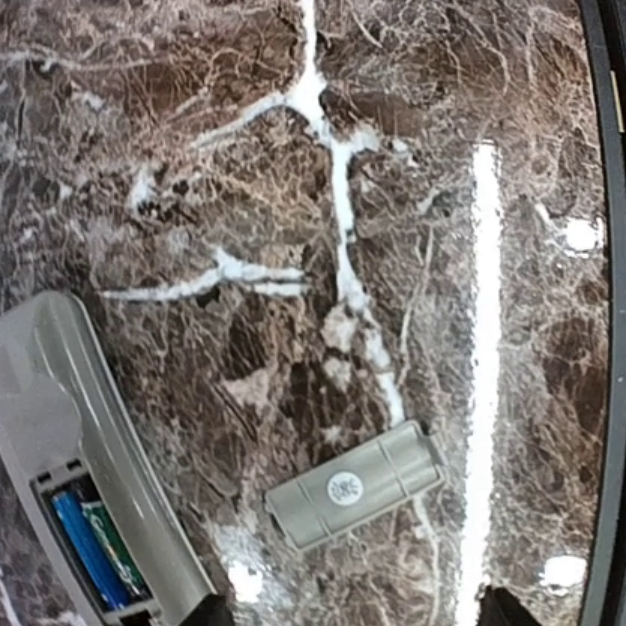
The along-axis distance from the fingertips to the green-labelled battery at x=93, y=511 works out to 45 mm.
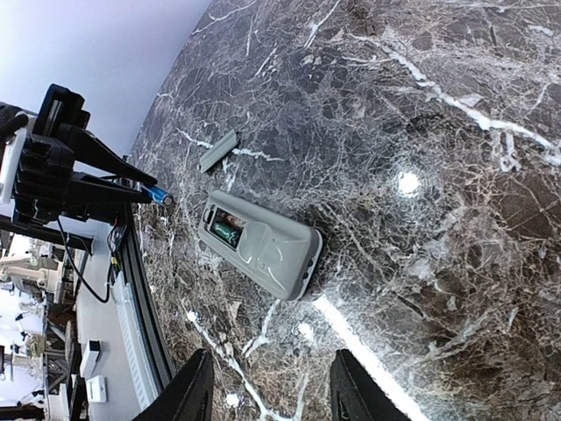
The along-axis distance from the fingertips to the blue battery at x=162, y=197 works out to 127 mm.
